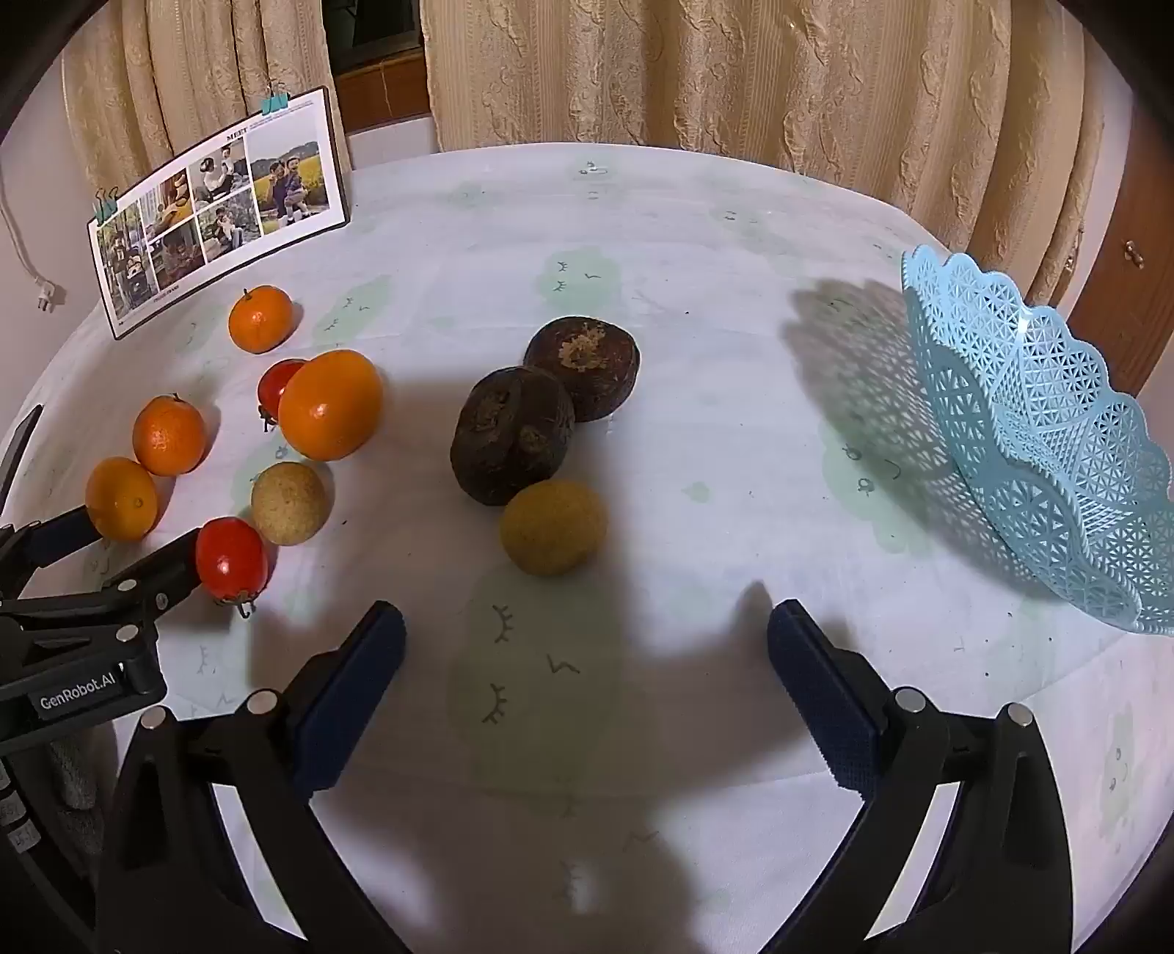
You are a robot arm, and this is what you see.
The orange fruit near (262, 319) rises 3 cm from the table.
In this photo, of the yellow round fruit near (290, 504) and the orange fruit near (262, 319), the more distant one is the orange fruit.
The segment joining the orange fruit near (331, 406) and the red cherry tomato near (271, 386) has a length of 4 cm.
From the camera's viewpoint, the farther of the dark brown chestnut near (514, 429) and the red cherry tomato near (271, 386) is the red cherry tomato.
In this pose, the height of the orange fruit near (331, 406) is 3 cm.
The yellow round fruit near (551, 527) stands 2 cm high.
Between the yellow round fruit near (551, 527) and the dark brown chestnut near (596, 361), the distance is 6 cm.
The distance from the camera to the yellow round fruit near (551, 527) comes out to 11 cm.
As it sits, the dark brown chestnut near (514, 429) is 3 cm tall.
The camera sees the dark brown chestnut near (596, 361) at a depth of 14 cm.
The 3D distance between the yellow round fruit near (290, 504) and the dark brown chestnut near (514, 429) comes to 7 cm.
